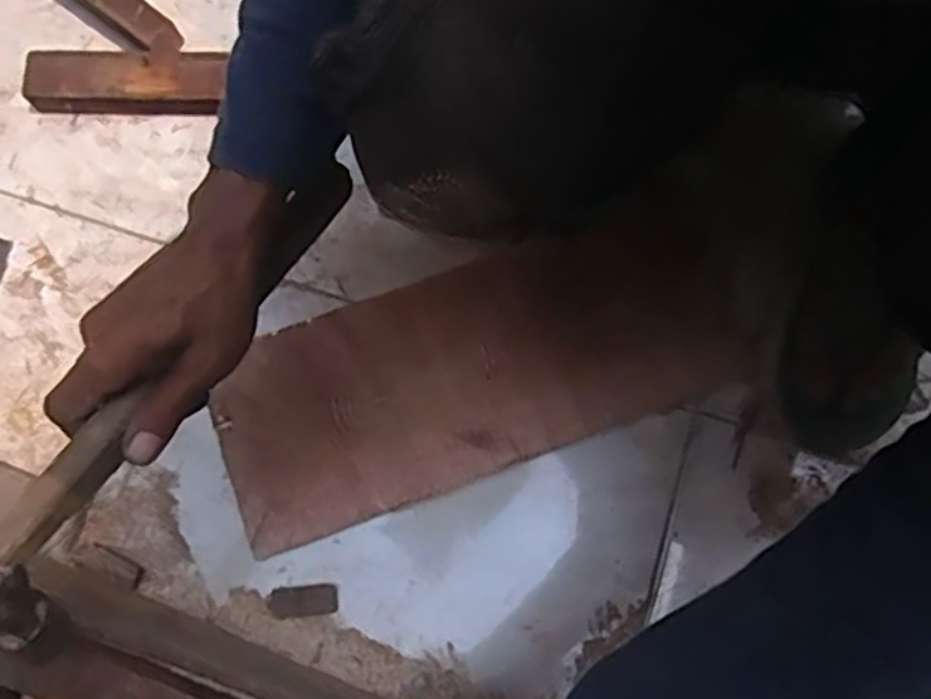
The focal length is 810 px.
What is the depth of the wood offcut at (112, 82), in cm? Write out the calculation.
Opposite edges: (23, 82), (224, 83)
Real size ≈ 16.5 cm
Apparent size = √((224 − 23)² + (83 − 82)²) = 201 px
Depth = focal length × real size / apparent size = 810 × 16.5 / 201 = 66.5 cm
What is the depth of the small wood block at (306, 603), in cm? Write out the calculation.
Opposite edges: (266, 604), (338, 597)
Real size ≈ 5.2 cm
Apparent size = √((338 − 266)² + (604 − 597)²) = 72 px
Depth = focal length × real size / apparent size = 810 × 5.2 / 72 = 58.5 cm
